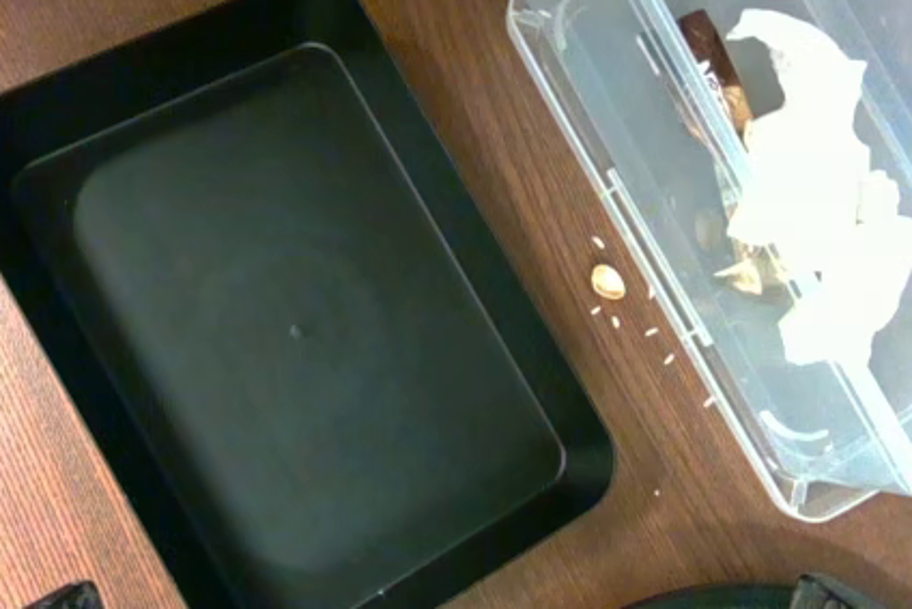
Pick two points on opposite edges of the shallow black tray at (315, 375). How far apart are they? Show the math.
Real span ≈ 28.1 cm
Edge pixels: (124, 45), (443, 599)
Span in pixels = √((443 − 124)² + (599 − 45)²) = 639 px
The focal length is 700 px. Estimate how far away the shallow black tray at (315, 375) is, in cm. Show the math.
Distance from the camera = focal length × real span ÷ span in pixels = 700 × 28.1 ÷ 639 = 30.8 cm
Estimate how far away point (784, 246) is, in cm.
27.9
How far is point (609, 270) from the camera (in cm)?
36.6
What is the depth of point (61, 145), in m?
0.32
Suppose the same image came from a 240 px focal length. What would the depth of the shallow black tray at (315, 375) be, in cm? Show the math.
Distance from the camera = focal length × real span ÷ span in pixels = 240 × 28.1 ÷ 639 = 10.6 cm
